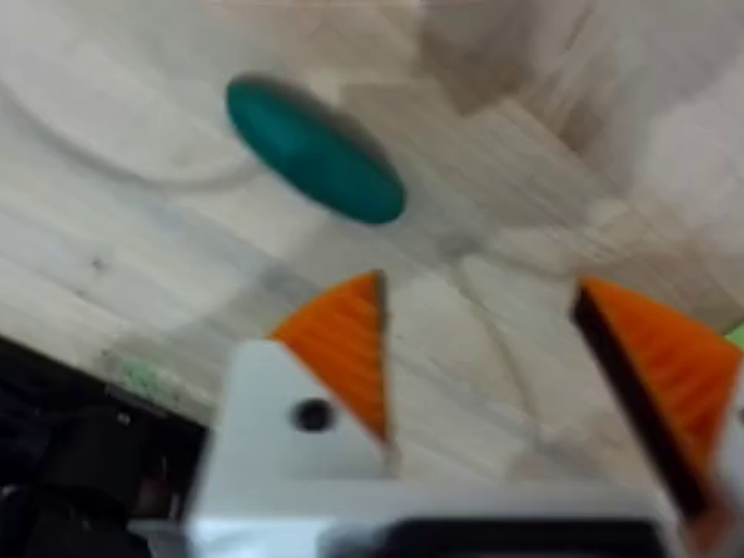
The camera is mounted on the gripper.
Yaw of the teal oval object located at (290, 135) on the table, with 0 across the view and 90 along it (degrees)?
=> 41°
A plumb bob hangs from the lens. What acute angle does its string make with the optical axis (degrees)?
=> 37°
